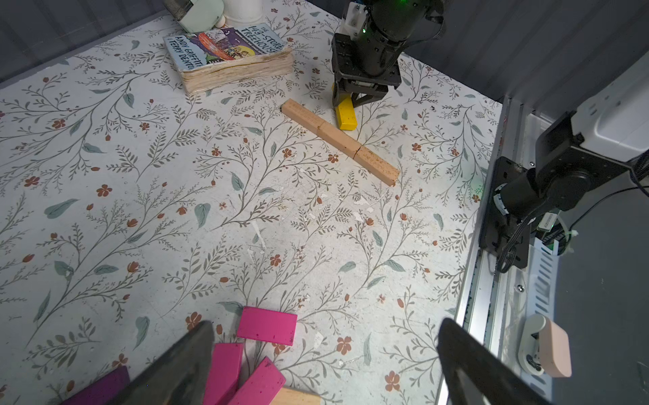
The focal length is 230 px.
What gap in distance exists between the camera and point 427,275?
0.313m

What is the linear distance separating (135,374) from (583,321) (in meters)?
0.556

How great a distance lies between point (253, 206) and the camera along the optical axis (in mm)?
315

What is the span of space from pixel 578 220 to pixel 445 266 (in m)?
0.283

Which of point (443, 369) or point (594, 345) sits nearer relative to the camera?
point (443, 369)

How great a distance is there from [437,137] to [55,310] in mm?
576

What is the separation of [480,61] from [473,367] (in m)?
0.646

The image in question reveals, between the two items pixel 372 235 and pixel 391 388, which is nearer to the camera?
pixel 391 388

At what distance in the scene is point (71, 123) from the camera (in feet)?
1.062

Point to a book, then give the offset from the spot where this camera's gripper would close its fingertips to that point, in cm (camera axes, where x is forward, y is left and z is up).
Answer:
(229, 52), offset (30.5, 16.7, 29.5)

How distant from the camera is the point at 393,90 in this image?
0.477m

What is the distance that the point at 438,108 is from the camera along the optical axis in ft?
1.566

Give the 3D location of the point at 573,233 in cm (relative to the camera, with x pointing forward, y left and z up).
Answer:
(38.0, -41.7, -5.0)

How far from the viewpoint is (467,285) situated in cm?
31.6

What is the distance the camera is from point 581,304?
12.98 inches

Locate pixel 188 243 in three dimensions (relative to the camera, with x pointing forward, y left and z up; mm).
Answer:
(280, 167, -48)

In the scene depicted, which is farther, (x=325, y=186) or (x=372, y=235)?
(x=325, y=186)

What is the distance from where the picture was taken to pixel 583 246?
0.378 meters
